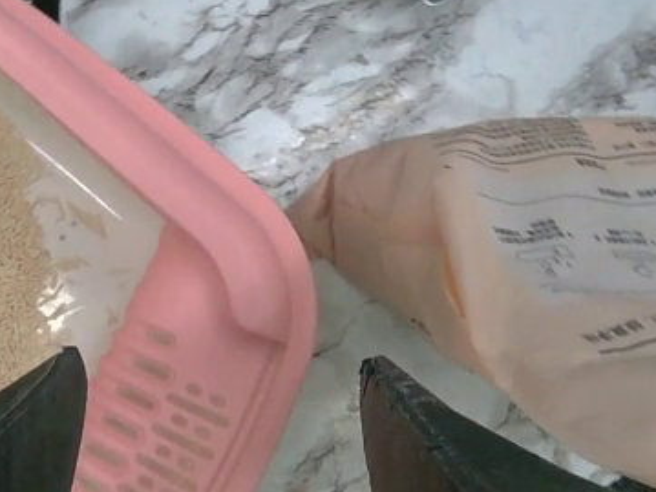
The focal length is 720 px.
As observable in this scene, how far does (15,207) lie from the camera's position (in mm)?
331

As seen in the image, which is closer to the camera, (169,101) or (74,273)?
(74,273)

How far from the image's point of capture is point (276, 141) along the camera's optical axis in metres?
0.378

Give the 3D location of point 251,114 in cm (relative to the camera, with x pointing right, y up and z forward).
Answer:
(-4.1, 6.9, 37.6)

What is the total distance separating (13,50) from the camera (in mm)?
222

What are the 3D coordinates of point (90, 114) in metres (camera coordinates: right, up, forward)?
(-0.081, 0.045, 0.240)

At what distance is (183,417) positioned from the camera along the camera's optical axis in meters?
0.261

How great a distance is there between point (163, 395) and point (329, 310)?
132 millimetres

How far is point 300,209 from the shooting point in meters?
0.368

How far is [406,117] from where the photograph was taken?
40.1 centimetres

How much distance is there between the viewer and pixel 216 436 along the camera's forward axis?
0.863 ft

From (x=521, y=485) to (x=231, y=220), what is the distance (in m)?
0.197

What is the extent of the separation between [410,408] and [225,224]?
0.535 ft

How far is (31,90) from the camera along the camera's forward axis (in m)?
0.227

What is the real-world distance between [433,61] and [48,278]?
23.8 centimetres

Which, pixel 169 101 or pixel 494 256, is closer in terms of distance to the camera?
pixel 494 256

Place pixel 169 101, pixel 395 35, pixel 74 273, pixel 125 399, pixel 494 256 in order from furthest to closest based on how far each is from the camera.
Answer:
pixel 395 35, pixel 169 101, pixel 74 273, pixel 125 399, pixel 494 256

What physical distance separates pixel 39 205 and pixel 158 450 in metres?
0.146

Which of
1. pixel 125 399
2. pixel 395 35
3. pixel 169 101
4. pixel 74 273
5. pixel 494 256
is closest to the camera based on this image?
pixel 494 256

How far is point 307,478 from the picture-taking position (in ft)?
1.194

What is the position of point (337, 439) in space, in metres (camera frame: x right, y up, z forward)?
(0.004, -0.101, 0.370)

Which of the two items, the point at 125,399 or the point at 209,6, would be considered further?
the point at 209,6

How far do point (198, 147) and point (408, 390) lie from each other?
18.1 cm
